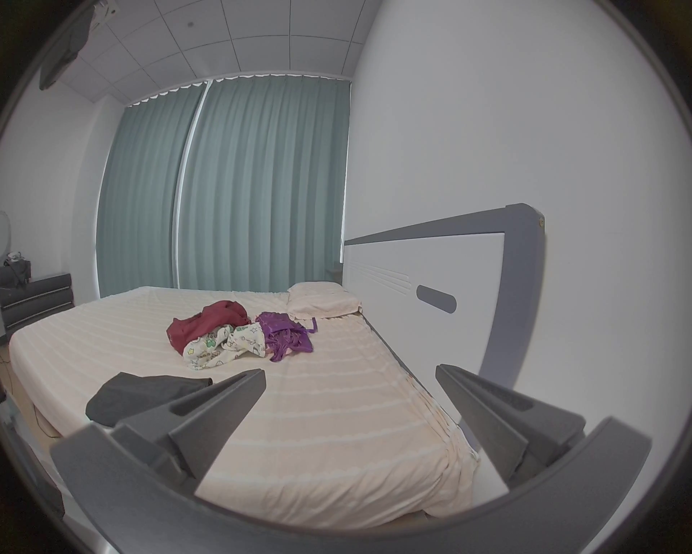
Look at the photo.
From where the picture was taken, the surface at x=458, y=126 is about 30.7 centimeters away.
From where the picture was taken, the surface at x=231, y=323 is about 65.9 centimeters away.
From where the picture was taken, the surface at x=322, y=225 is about 186.3 centimeters away.
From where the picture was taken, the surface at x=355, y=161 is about 136.6 centimeters away.
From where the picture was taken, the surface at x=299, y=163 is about 170.4 centimeters away.
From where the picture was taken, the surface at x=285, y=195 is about 172.1 centimeters away.
